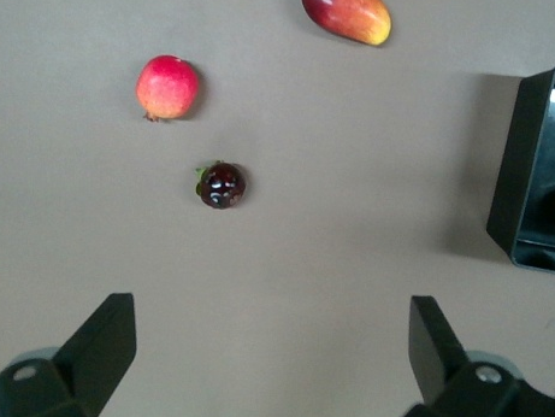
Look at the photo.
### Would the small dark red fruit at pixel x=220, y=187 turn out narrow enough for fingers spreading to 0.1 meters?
Yes.

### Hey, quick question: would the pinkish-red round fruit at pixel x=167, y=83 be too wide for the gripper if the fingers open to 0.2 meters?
No.

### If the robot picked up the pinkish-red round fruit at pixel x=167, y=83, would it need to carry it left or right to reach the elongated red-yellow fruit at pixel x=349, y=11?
Right.

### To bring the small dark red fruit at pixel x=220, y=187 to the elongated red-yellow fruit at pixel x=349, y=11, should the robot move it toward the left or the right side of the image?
Right.

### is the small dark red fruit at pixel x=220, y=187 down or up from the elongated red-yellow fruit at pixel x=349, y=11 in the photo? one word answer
Down.

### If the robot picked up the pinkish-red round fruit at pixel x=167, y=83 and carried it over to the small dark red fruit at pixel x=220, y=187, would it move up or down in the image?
Down.

